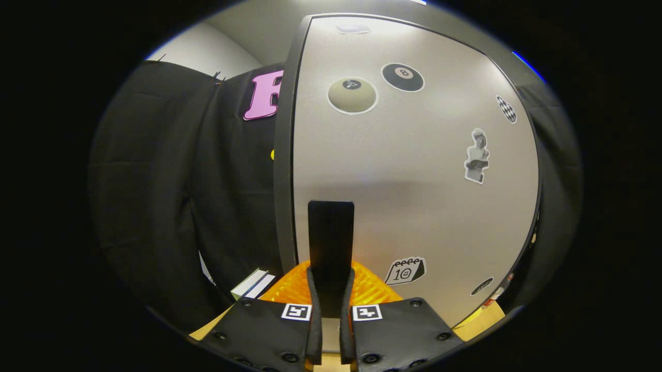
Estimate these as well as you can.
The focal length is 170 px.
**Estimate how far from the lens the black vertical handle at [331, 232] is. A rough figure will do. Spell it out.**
One hundred six millimetres.

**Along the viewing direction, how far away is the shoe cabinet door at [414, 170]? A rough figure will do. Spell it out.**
One hundred thirty-five millimetres.

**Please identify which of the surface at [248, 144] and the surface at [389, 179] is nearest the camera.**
The surface at [389, 179].

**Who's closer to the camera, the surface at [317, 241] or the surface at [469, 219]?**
The surface at [317, 241].

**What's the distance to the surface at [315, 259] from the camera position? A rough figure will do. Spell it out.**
One hundred six millimetres.

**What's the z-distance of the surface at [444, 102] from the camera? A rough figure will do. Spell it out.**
One hundred twenty-three millimetres.

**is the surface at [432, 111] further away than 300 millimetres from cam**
No.

